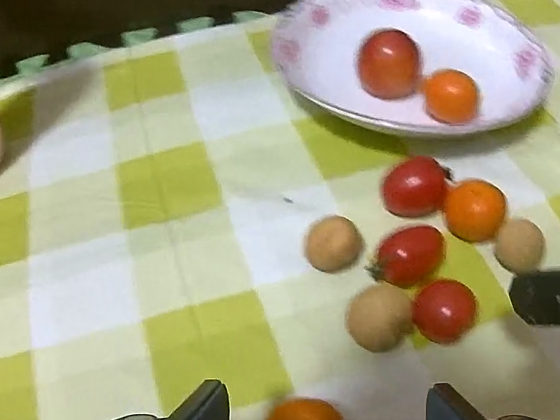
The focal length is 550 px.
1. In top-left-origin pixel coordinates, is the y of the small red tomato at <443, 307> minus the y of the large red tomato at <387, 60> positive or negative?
positive
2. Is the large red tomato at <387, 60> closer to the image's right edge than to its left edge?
yes
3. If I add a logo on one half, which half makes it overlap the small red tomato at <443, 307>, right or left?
right
